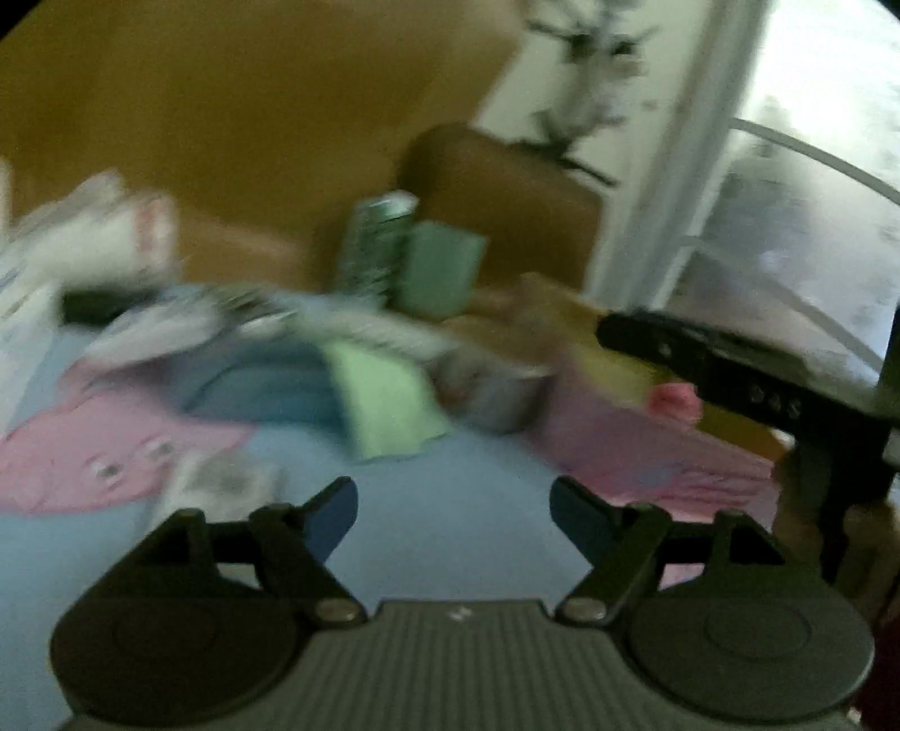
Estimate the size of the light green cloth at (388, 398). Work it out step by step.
Actual size ≈ 6.5 cm
Edges: (375, 352), (406, 456)
Size in pixels = √((406 − 375)² + (456 − 352)²) = 109 px
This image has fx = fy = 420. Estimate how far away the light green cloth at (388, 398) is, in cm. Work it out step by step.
Distance = focal length × actual size / size in pixels = 420 × 6.5 / 109 = 25.0 cm
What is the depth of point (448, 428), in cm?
28.2
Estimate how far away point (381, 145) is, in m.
0.403
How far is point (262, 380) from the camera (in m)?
0.214
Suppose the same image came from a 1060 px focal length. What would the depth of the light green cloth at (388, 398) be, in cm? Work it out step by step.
Distance = focal length × actual size / size in pixels = 1060 × 6.5 / 109 = 63.2 cm
